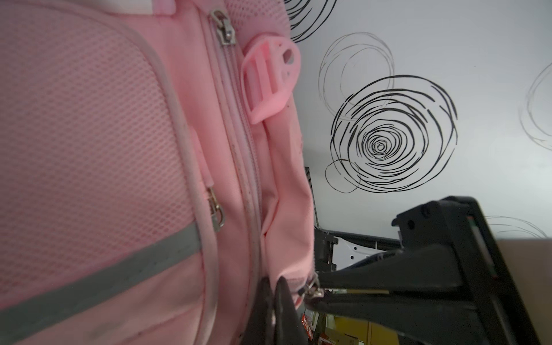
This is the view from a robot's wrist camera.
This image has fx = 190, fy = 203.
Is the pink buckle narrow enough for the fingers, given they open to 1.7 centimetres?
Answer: No.
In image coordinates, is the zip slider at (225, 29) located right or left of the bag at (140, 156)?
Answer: right
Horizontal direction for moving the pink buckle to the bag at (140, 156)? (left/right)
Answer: left
